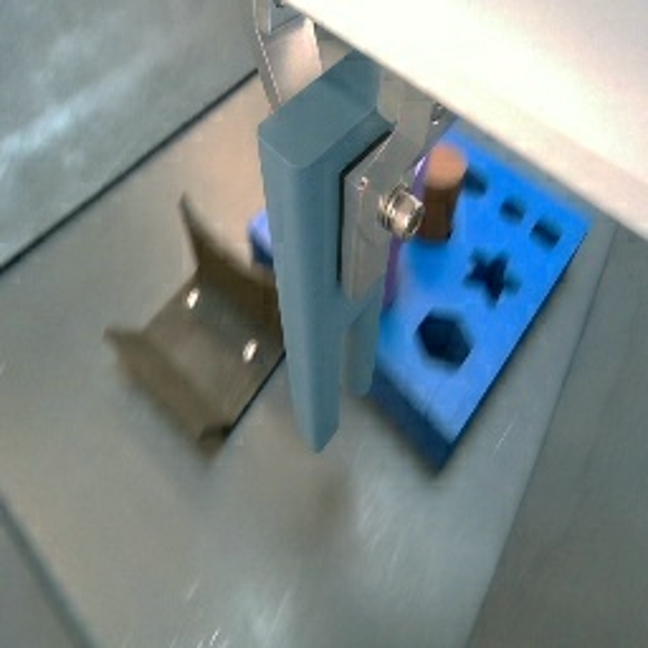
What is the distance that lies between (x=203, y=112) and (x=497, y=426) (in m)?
0.47

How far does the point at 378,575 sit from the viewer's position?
27.8 centimetres

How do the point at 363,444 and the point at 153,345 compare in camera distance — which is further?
the point at 153,345

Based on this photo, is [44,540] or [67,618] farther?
[44,540]

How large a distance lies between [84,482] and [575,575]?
0.35m

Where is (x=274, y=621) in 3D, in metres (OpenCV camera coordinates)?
(-0.028, 0.152, 0.266)

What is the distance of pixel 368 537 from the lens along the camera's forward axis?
290mm

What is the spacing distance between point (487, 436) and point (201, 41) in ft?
1.69

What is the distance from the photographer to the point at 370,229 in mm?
119

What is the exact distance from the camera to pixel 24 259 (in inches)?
16.68

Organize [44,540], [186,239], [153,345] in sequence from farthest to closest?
[186,239] > [153,345] > [44,540]

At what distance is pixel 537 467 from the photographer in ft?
0.98

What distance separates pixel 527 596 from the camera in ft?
0.81

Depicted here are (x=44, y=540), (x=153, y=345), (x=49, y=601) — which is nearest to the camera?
(x=49, y=601)

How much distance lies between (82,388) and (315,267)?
12.17 inches

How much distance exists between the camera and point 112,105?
18.62 inches

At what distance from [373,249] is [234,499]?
0.23m

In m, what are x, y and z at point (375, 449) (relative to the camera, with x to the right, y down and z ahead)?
(0.048, 0.076, 0.320)

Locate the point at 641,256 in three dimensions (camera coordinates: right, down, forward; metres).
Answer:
(0.303, -0.047, 0.365)

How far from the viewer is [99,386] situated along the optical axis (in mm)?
351

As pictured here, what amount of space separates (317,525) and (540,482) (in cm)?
16.8

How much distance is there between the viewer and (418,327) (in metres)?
0.32

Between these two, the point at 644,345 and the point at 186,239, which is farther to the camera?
the point at 186,239
